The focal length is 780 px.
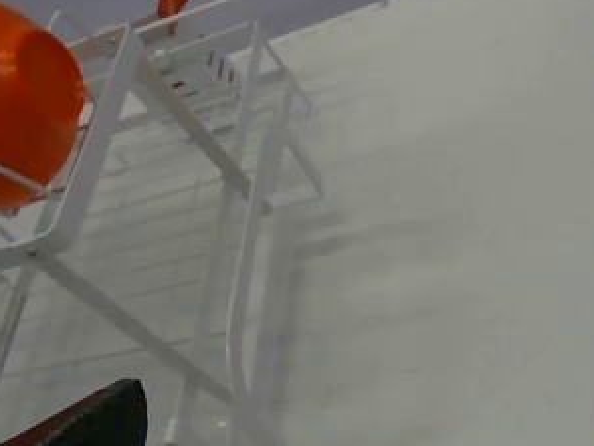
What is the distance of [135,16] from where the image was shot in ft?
2.925

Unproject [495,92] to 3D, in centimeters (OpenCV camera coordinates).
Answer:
(16.5, -10.8, 64.0)

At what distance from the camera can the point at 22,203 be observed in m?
0.422

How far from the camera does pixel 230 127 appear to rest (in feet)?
2.537

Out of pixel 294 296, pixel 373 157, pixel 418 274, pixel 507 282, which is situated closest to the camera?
pixel 507 282

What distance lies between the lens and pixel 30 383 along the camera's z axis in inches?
28.12

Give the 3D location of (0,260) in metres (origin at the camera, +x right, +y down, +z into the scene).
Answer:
(-0.141, 0.019, 0.391)

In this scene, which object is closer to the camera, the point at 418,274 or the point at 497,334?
the point at 497,334

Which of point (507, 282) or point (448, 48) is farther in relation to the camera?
point (448, 48)

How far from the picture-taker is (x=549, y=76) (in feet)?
2.037

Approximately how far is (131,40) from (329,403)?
26.7 centimetres

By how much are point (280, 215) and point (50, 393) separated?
253 mm

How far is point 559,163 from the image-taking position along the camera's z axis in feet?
1.847

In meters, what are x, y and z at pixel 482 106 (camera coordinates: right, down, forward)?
(0.153, -0.096, 0.639)

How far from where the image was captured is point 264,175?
58.9 cm

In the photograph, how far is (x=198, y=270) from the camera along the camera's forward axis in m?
0.689

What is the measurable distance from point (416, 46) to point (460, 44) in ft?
0.150

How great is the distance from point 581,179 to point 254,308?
0.272 m

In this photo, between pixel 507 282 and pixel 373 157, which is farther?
pixel 373 157

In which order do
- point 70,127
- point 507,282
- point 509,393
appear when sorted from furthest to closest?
1. point 507,282
2. point 509,393
3. point 70,127

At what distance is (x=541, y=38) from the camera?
0.651m

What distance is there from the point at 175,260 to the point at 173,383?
0.130 meters

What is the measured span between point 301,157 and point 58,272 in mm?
217
